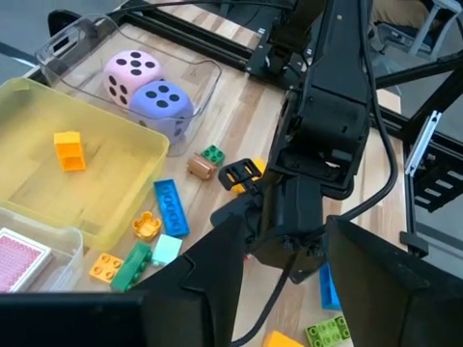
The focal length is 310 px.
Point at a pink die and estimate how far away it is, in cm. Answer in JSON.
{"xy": [134, 68], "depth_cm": 52.4}
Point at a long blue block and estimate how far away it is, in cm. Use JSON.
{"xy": [166, 193], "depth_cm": 49.0}
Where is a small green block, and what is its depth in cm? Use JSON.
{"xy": [213, 154], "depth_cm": 55.2}
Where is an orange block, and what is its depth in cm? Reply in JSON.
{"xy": [106, 266], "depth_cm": 39.8}
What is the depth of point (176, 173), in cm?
52.9
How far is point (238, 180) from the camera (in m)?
0.419
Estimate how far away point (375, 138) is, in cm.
74.8
